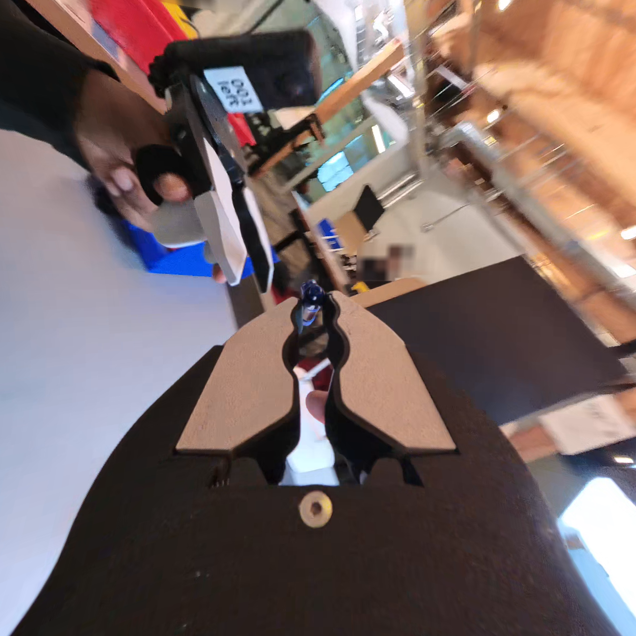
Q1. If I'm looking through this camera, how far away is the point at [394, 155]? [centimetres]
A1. Roughly 498.8 centimetres.

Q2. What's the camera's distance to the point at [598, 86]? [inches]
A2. Roughly 99.1 inches.

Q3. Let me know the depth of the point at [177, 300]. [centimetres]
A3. Depth: 42.9 centimetres.

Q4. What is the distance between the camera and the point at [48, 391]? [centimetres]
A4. Estimated at 23.3 centimetres.

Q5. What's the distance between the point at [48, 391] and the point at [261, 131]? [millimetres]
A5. 4328 millimetres

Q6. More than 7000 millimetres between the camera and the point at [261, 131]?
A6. No

